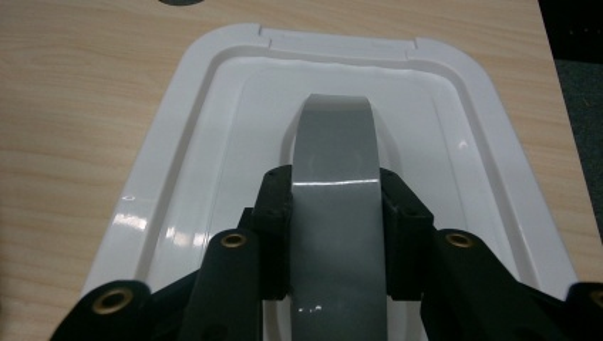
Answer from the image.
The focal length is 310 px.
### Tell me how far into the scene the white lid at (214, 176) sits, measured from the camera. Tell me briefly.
It's 15.9 cm away.

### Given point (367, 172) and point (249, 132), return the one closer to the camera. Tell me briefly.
Point (367, 172).

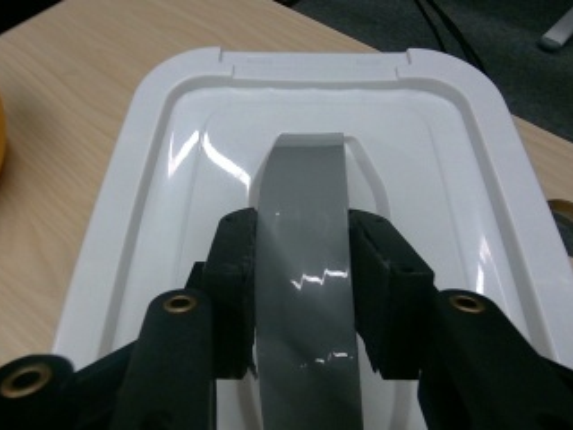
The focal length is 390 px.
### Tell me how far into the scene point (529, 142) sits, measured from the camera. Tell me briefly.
It's 34.2 cm away.

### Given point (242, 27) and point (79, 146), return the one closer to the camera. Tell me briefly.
Point (79, 146).

